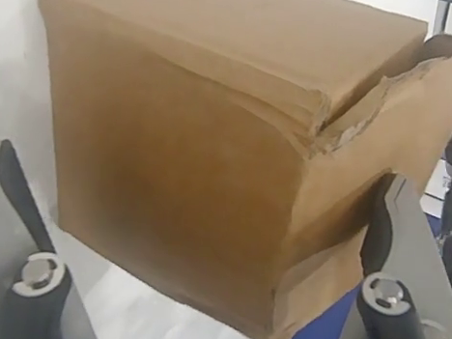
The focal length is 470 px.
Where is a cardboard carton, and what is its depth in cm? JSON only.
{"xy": [230, 117], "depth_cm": 9.9}
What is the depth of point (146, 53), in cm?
10.2
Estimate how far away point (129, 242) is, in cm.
13.4
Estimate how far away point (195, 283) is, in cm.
12.3
